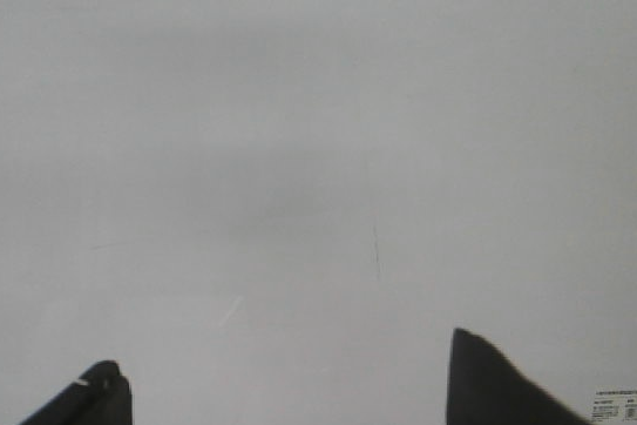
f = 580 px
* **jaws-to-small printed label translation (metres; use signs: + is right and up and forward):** (0.228, -0.179, 0.244)
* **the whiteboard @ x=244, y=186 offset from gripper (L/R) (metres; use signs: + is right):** -0.027
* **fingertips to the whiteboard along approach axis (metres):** 0.240
